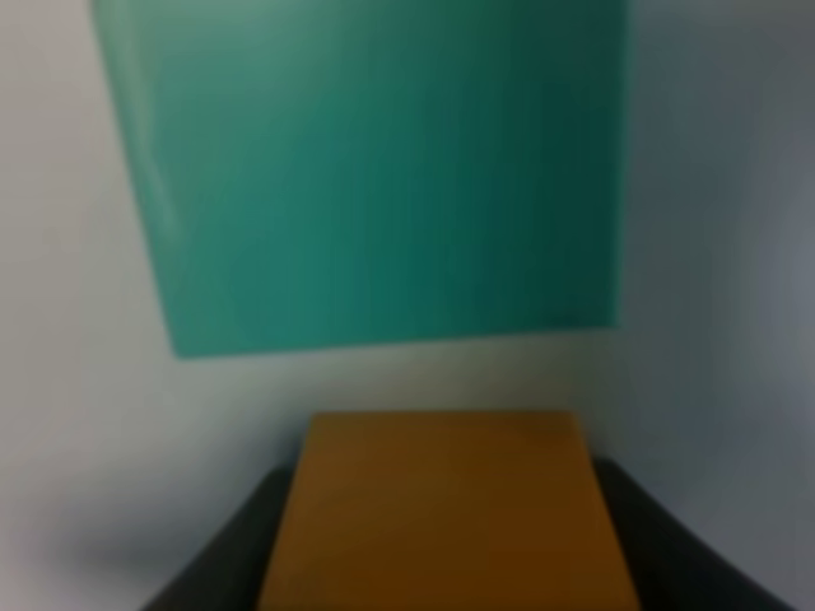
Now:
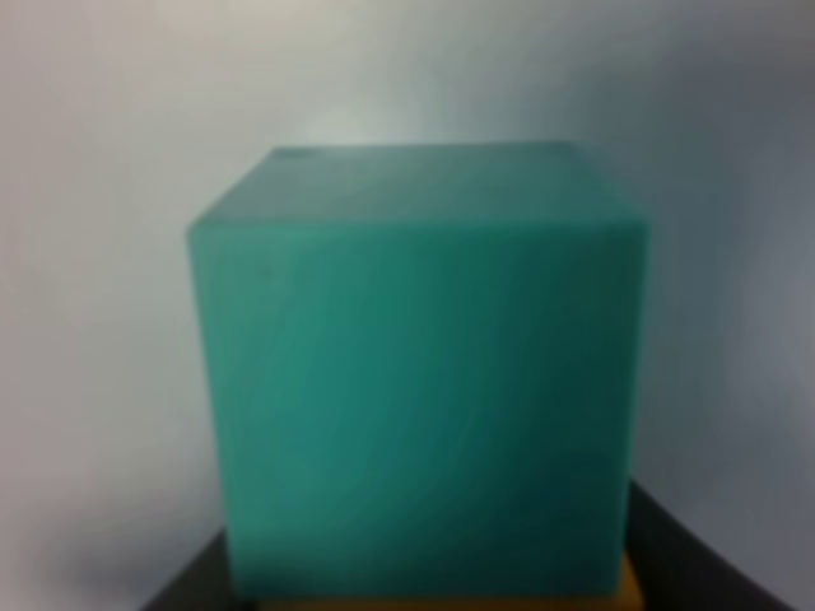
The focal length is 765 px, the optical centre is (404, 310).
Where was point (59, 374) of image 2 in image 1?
out of view
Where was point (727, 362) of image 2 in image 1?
[719, 150]
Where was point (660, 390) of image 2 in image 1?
[644, 187]
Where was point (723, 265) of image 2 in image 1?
[712, 31]
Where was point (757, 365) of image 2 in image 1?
[752, 154]
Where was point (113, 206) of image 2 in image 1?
out of view
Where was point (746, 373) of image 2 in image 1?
[741, 163]
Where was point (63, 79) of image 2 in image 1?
out of view
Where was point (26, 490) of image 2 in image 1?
out of view
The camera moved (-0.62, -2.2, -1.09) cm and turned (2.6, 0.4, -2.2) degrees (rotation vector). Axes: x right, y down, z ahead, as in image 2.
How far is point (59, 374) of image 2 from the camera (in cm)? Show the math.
Same point in image 1: out of view, so can't triangulate
Depth by eye ≈ 10.9 cm
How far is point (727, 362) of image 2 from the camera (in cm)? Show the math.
Same point in image 1: (719, 150)
Lens distortion: small
Corrected for the turn = (719, 150) rotated by (-2.6, -0.4, 2.2) degrees = (715, 198)
Parallax in y = 198 - 362 = -164 px
Pixels from centre = 198 - 310 = -112 px
Depth = (focal length * move down - pixels from centre * move ahead) / parallax = (765 * (-2.2) - (-112) * (-1.09)) / (-164) = (-1683 - 122.08) / (-164) = -1805.08 / (-164) = 11.0 cm
